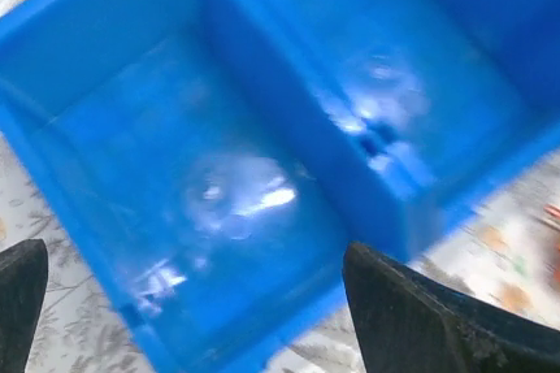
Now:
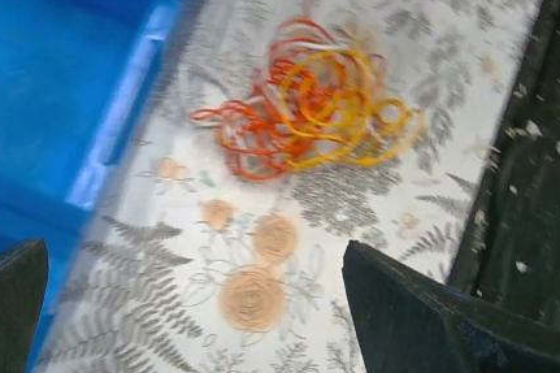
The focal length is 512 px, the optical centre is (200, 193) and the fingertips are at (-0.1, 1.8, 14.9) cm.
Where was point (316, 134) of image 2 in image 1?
out of view
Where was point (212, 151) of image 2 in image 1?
[537, 245]
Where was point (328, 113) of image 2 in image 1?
out of view
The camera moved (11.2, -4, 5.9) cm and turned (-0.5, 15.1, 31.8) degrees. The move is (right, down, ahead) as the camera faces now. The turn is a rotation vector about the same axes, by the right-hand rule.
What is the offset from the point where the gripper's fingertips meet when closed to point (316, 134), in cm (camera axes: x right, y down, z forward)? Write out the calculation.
In image 1: out of view, so can't triangulate
Depth ≈ 30.4 cm
Right of the camera = (x − centre x) × depth ÷ focal length = (316 − 200) × 30.4 ÷ 512 = 6.9 cm
Down from the camera = (y − centre y) × depth ÷ focal length = (134 − 193) × 30.4 ÷ 512 = -3.5 cm
From the fingertips = (right, down, depth) − fingertips = (6.9, -3.5, 30.4) − (-0.1, 1.8, 14.9) = (7.0, -5.3, 15.5) cm
Would the fingertips close on that exact spot? no
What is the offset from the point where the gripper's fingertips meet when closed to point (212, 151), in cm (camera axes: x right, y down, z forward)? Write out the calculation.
In image 1: (537, 245)
Lens distortion: small
Corrected for the turn = (537, 245) rotated by (0.5, -15.1, -31.8) degrees = (354, 105)
Shift in x = 354 − 212 = 142 px
Pixels from centre = 354 − 200 = 154 px
Depth = (focal length × move right − pixels from centre × move ahead) ÷ shift = (512 × 11.2 − 154 × 5.9) ÷ 142 = (5734.4 − 908.6) ÷ 142 = 4825.8 ÷ 142 = 34.0 cm
Right of the camera = (x − centre x) × depth ÷ focal length = (212 − 200) × 34.0 ÷ 512 = 0.8 cm
Down from the camera = (y − centre y) × depth ÷ focal length = (151 − 193) × 34.0 ÷ 512 = -2.8 cm
From the fingertips = (right, down, depth) − fingertips = (0.8, -2.8, 34.0) − (-0.1, 1.8, 14.9) = (0.9, -4.6, 19.1) cm
Would the fingertips close on that exact spot? no
